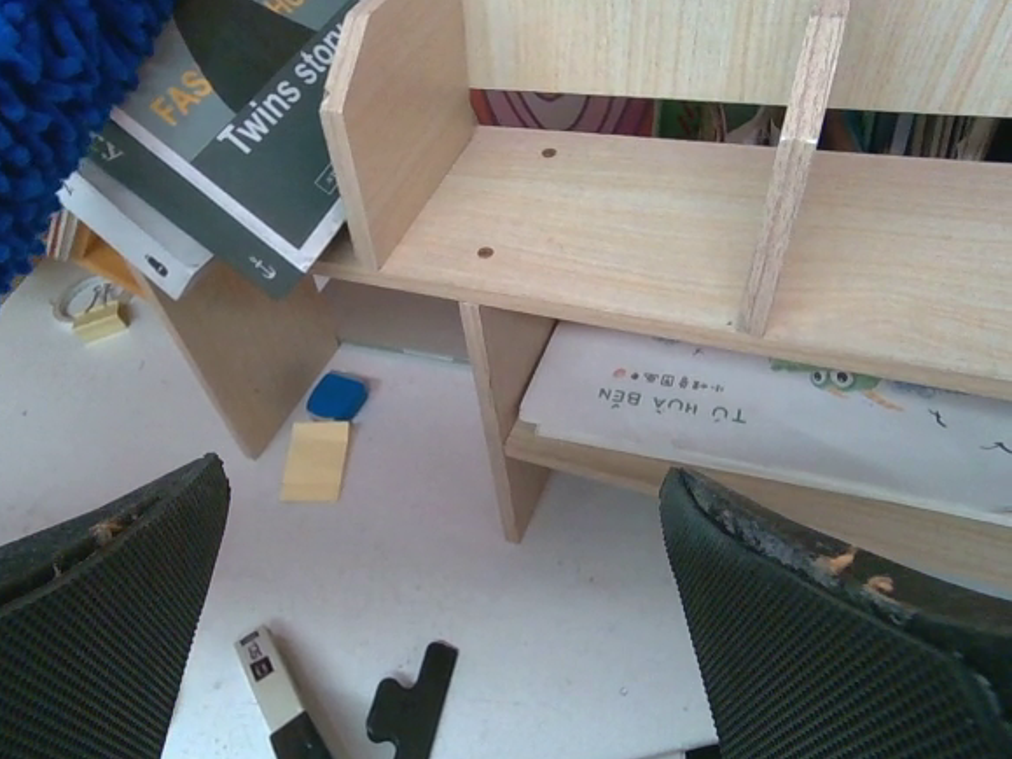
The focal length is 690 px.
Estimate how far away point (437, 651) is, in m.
0.468
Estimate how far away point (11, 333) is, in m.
0.800
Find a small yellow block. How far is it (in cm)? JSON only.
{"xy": [100, 322], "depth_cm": 75.7}
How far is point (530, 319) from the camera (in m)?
0.421
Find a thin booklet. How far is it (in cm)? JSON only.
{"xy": [226, 104], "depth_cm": 32.2}
